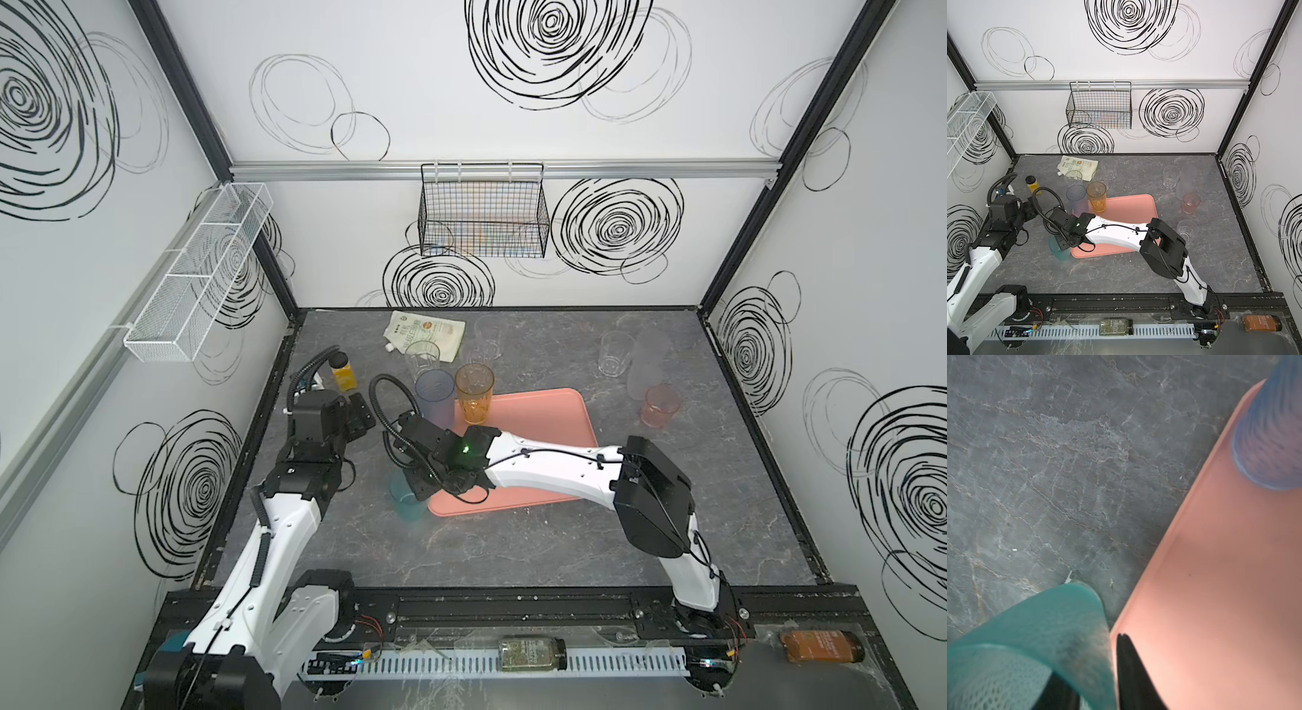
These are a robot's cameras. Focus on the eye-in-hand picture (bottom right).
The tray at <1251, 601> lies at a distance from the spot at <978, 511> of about 25 centimetres.
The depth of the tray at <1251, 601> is 16 centimetres.
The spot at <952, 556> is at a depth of 18 centimetres.
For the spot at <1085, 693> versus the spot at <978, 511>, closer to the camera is the spot at <1085, 693>.
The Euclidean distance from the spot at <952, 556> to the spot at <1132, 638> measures 19 centimetres.
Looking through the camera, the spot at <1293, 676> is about 16 centimetres away.
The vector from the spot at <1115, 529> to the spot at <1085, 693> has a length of 12 centimetres.
